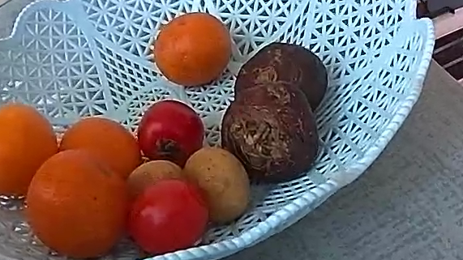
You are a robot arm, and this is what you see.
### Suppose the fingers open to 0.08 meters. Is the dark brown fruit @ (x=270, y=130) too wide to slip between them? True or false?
false

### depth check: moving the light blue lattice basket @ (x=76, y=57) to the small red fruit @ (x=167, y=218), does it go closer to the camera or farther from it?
closer

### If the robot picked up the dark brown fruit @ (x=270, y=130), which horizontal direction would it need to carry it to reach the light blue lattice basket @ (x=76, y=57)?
left

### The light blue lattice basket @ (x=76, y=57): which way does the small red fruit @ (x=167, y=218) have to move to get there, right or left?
left

